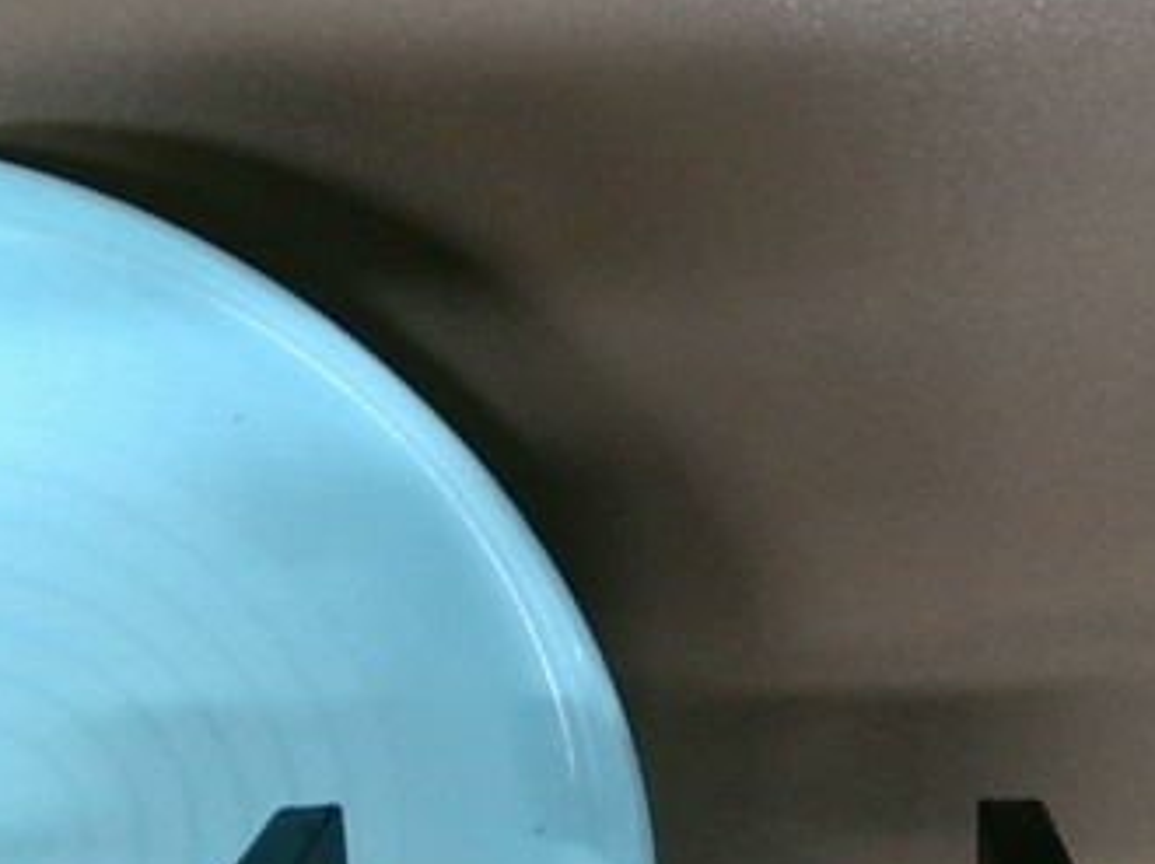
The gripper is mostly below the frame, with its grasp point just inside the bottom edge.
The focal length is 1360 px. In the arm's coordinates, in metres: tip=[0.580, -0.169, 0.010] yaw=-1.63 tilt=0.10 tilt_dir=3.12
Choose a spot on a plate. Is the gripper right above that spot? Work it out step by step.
Plate: pixel (47, 554)
Going straight down, the gripper lands at: (665, 810)
Offset right in the image ≈ -0.077 m
Offset up in the image ≈ 0.033 m
Image right, in the arm's axes = (cos(yaw), sin(yaw)) = (cos(-1.63), sin(-1.63)) = (-0.059, -0.998)
Image up, in the arm's axes = (-sin(yaw), cos(yaw)) = (0.998, -0.059)
Move = offset right × image right + offset up × image up = -0.077 × (-0.059, -0.998) + 0.033 × (0.998, -0.059) = (0.037, 0.075) m
Target = tip + move = (0.580, -0.169) + (0.037, 0.075) = (0.617, -0.094) m
Length of the move = √(0.037² + 0.075²) = 0.084 m
Lined up (within 0.02 m)? 0.084 ≥ 0.02, so no
